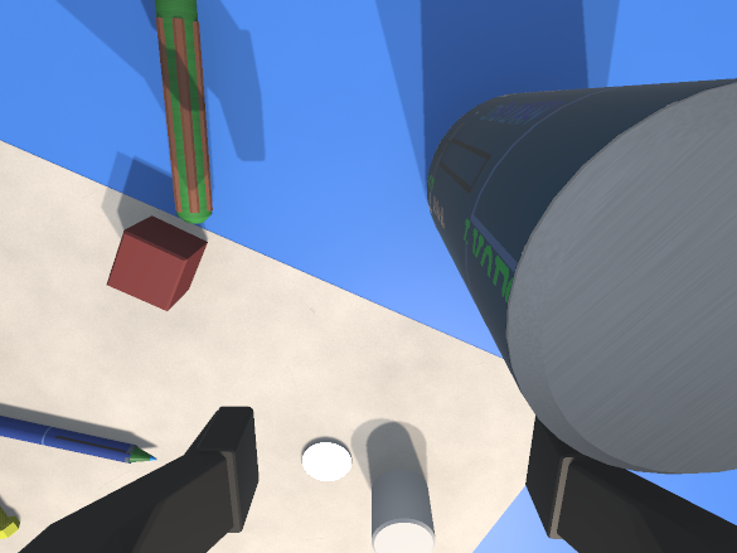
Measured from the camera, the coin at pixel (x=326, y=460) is 22.8cm away.
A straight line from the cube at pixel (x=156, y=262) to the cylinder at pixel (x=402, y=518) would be 15.2cm long.
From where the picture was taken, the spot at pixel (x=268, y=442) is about 22.7cm away.
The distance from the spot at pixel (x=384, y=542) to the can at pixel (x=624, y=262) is 19.2cm.
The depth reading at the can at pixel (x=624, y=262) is 6.3cm.
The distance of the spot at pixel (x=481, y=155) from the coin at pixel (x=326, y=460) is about 17.7cm.
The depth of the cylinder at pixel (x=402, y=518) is 20.3cm.
